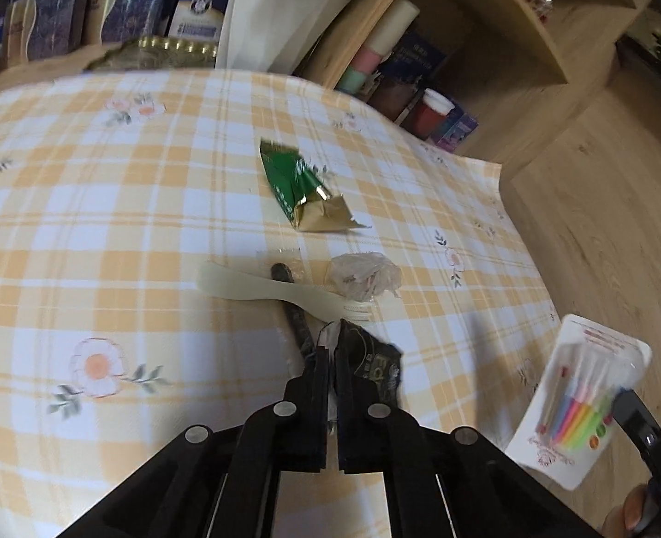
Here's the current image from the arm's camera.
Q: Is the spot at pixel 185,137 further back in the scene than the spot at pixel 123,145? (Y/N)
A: Y
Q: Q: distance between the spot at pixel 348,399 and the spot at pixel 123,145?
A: 23.4 centimetres
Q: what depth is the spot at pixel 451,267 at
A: 28.3 centimetres
